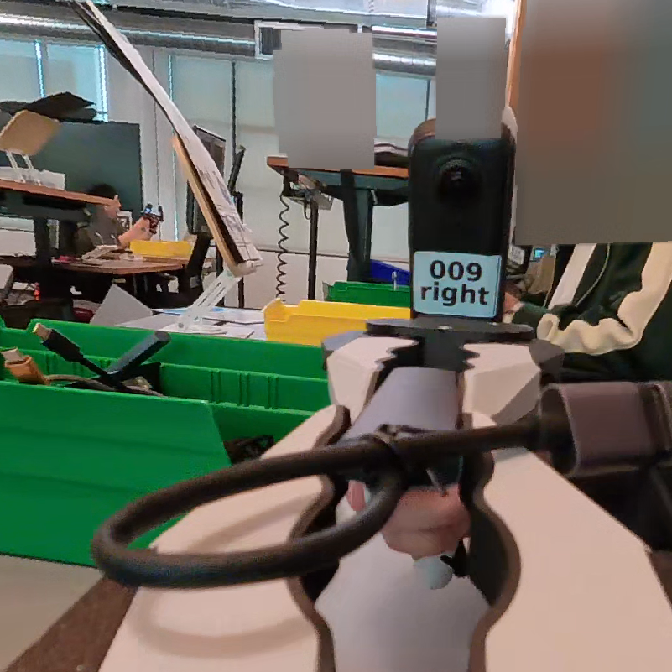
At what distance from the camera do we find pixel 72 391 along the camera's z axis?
1.116ft

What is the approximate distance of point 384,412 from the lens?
14.7 cm

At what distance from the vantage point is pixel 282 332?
841mm

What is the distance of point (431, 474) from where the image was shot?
0.121 meters

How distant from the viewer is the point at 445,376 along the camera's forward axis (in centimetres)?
18.1

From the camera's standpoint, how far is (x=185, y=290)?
5.328m

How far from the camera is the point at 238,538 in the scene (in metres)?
0.095
